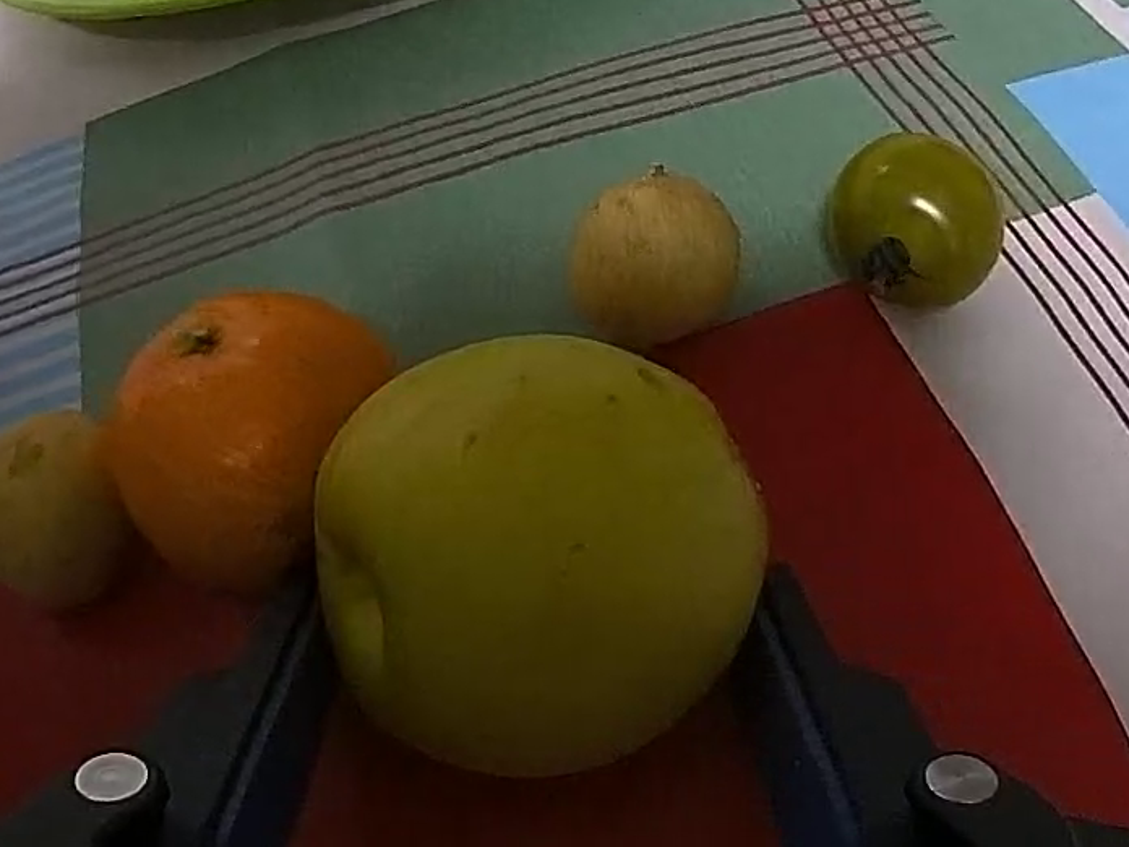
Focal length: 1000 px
Question: I'd like to know the width of the big yellow-green apple at (540,536).
Answer: 4.5 centimeters.

